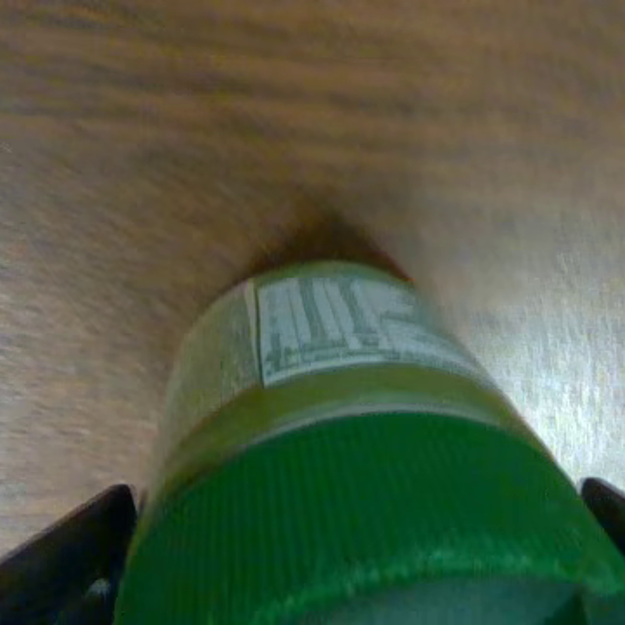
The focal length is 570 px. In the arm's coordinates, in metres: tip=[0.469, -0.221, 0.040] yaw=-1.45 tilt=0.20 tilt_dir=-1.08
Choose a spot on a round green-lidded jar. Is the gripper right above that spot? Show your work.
Round green-lidded jar: pixel (365, 502)
Going straight down, the gripper lands at: (321, 383)
Error right in the image ≈ -0.005 m (measured in the arm's xy plane; from this camera angle, the point appears right of the landing spot)
Error up in the image ≈ 0.028 m (measured in the arm's xy plane; from this camera angle, the point appears below the landing spot)
Image right, in the arm's axes = (cos(yaw), sin(yaw)) = (cos(-1.45), sin(-1.45)) = (0.121, -0.993)
Image up, in the arm's axes = (-sin(yaw), cos(yaw)) = (0.993, 0.121)
Move = error right × image right + error up × image up = -0.005 × (0.121, -0.993) + 0.028 × (0.993, 0.121) = (0.027, 0.008) m
Goal = tip + move = (0.469, -0.221) + (0.027, 0.008) = (0.496, -0.213) m
Length of the move = √(0.027² + 0.008²) = 0.028 m
Lined up (within 0.02 m)? 0.028 ≥ 0.02, so no
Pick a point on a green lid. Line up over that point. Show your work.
Green lid: pixel (396, 518)
Going straight down, the gripper lands at: (321, 383)
Error right in the image ≈ -0.003 m
Error up in the image ≈ 0.029 m (measured in the arm's xy plane; from this camera angle, the point appears below the landing spot)
Image right, in the arm's axes = (cos(yaw), sin(yaw)) = (cos(-1.45), sin(-1.45)) = (0.121, -0.993)
Image up, in the arm's axes = (-sin(yaw), cos(yaw)) = (0.993, 0.121)
Move = error right × image right + error up × image up = -0.003 × (0.121, -0.993) + 0.029 × (0.993, 0.121) = (0.028, 0.006) m
Goal = tip + move = (0.469, -0.221) + (0.028, 0.006) = (0.497, -0.215) m
Length of the move = √(0.028² + 0.006²) = 0.029 m
Lined up before the move (within 0.02 m)? 0.029 ≥ 0.02, so no
